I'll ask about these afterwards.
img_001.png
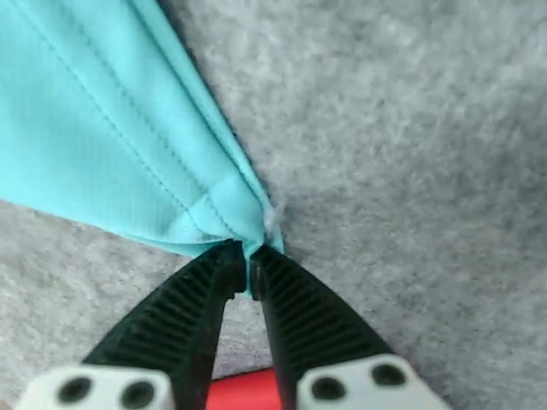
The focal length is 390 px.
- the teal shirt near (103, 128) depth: 105mm
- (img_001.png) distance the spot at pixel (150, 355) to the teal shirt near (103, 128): 60mm
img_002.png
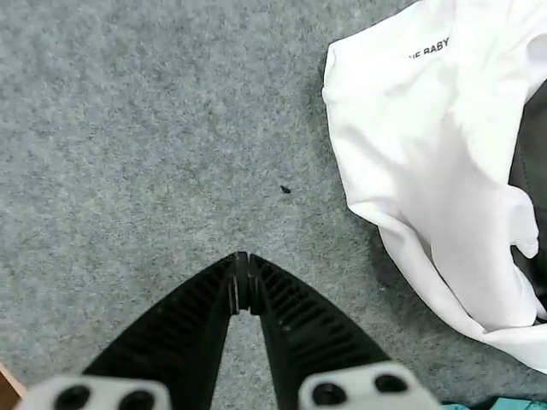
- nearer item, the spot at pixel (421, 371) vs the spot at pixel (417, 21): the spot at pixel (417, 21)
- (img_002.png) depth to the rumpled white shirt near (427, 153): 182mm
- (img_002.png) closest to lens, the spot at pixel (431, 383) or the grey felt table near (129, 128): the grey felt table near (129, 128)
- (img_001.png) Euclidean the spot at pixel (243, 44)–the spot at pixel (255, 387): 139mm
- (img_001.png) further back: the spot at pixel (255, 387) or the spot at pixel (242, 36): the spot at pixel (255, 387)
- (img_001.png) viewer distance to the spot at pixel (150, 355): 84mm
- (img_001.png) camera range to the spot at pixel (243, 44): 88mm
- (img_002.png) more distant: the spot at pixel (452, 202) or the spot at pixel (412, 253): the spot at pixel (412, 253)
